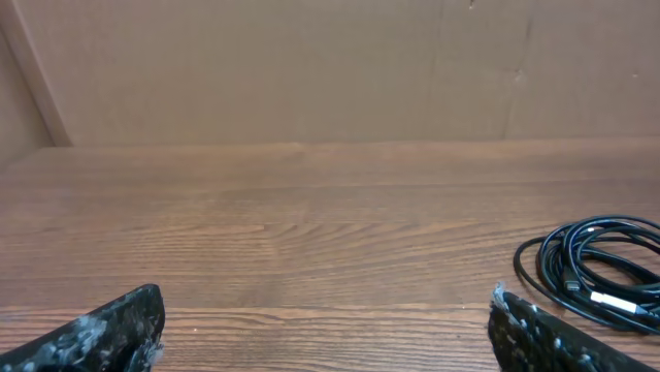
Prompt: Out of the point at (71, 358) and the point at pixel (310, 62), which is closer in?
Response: the point at (71, 358)

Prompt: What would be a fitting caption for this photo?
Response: A coiled black cable rests on an otherwise bare surface in front of a gripper.

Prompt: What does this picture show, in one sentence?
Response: Two dark gripper fingers reach in from the bottom corners over a brown wood-grain surface, with a bundle of black cable at the right and a plain tan panel behind.

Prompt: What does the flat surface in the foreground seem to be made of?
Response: It seems to be made of wood or a wood-look laminate.

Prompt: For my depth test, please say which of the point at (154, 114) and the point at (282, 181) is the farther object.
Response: the point at (154, 114)

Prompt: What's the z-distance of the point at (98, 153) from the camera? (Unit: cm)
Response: 60.3 centimeters

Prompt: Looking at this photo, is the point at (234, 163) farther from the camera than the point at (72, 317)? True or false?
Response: true

